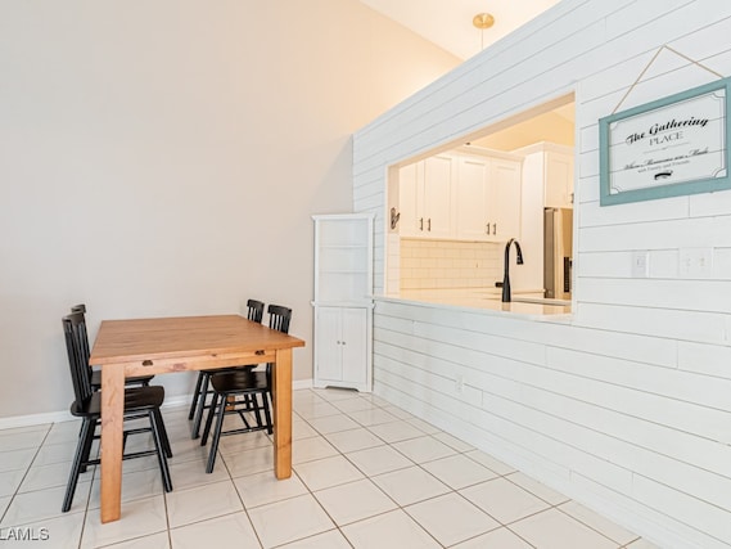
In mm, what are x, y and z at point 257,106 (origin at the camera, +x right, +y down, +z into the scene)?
(-1018, -1589, 4078)

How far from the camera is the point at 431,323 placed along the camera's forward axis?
339 centimetres

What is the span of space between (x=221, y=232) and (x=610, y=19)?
3230mm

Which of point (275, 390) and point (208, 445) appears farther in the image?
point (208, 445)

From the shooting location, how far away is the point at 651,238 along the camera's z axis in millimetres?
1881

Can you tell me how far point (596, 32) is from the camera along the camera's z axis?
6.89 feet

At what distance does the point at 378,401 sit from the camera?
3903 mm

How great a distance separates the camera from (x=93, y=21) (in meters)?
3.45

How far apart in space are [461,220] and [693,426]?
3043mm

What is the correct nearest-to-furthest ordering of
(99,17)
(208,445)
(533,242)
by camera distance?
1. (208,445)
2. (99,17)
3. (533,242)

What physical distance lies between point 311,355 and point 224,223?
60.8 inches

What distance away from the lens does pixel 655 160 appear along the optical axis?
184 cm

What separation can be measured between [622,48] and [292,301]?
128 inches

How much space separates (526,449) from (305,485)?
4.24ft

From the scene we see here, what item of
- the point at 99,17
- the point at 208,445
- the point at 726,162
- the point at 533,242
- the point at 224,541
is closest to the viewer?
the point at 726,162

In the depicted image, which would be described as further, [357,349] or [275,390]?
[357,349]

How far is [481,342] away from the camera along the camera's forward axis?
9.45 feet

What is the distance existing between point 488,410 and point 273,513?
57.5 inches

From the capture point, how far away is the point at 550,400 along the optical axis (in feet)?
7.75

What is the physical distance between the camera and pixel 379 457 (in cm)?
275

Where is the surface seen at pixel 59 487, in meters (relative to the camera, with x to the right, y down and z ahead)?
(-1.68, 1.17, 2.38)

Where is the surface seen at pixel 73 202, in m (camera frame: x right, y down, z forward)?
(-2.31, -0.57, 3.43)
